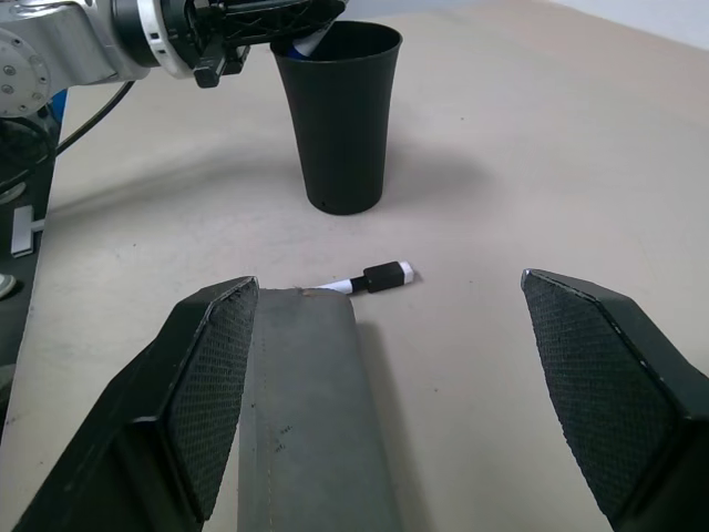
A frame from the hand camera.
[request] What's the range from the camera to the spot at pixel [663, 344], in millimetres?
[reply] 66 millimetres
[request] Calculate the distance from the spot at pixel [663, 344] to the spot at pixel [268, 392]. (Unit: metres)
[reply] 0.154 metres
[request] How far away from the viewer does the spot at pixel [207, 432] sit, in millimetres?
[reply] 71 millimetres
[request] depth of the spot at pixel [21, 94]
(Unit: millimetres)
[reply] 270 millimetres
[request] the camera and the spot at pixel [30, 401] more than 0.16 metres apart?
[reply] Yes
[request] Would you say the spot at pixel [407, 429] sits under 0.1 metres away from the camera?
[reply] No
